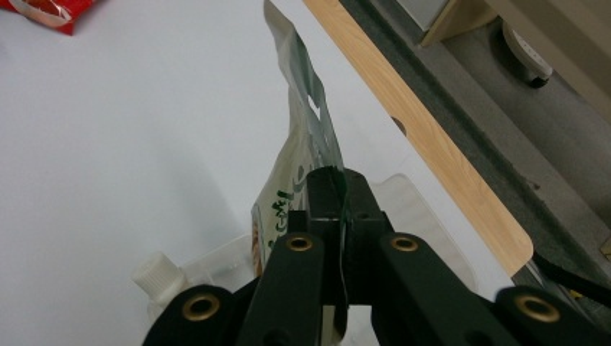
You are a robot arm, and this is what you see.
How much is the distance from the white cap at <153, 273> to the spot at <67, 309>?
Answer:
19.1 cm
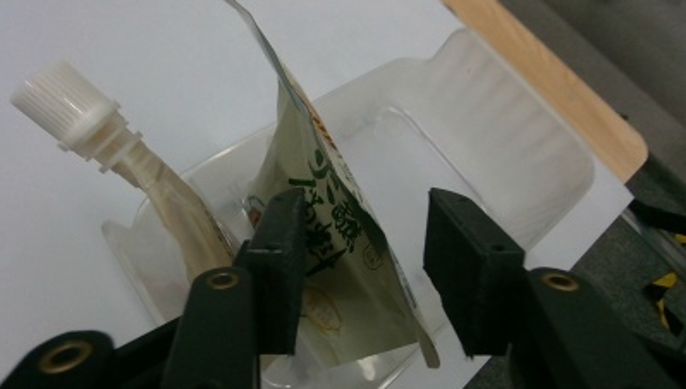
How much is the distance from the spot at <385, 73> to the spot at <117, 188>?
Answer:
20.1 cm
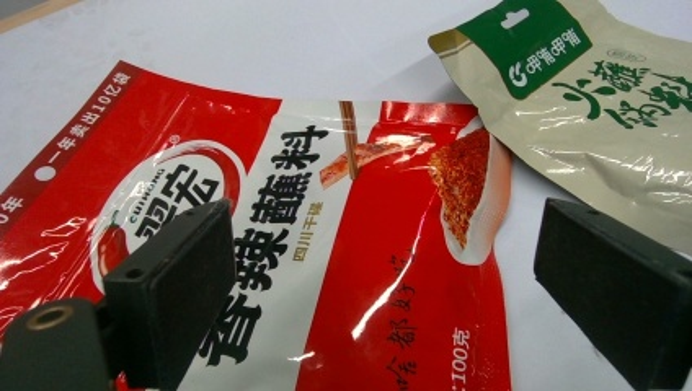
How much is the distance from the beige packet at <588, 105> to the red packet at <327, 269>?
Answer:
14.3 cm
